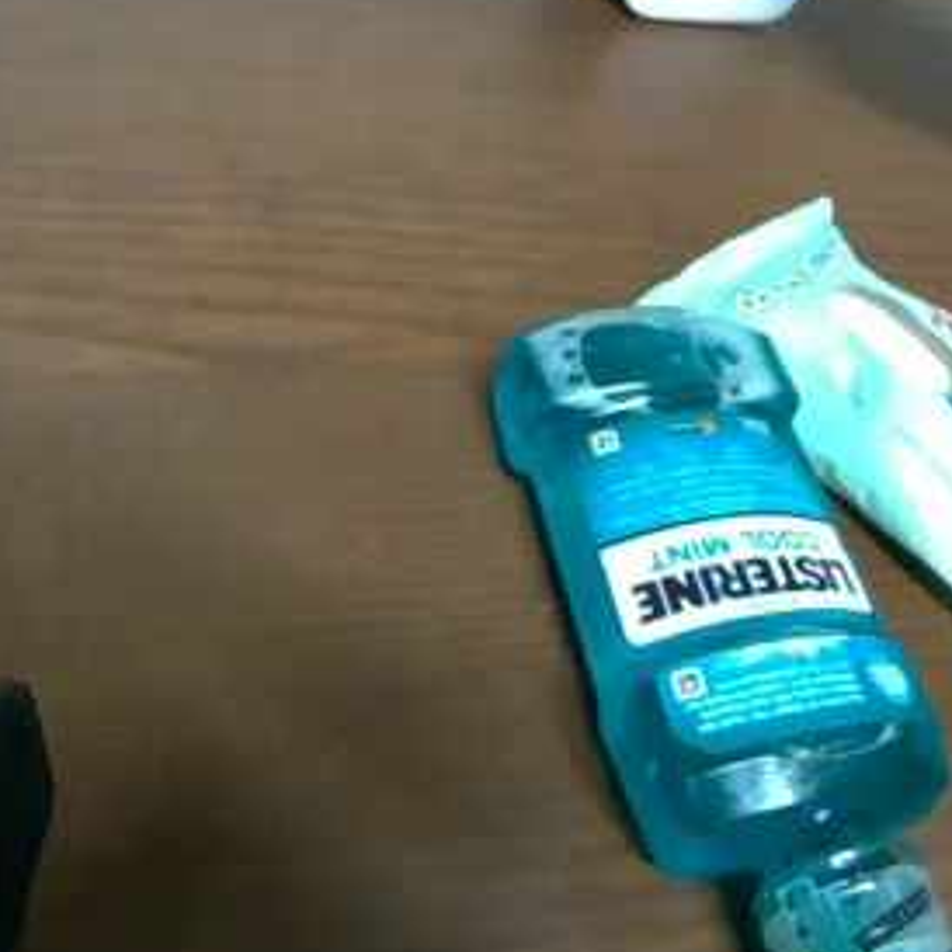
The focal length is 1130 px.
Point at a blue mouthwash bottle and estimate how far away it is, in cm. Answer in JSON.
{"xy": [766, 720], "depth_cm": 21.2}
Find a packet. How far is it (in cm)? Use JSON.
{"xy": [943, 436], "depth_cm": 28.6}
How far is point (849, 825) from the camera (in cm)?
21.2
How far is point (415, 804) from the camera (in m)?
0.226
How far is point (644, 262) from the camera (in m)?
0.369
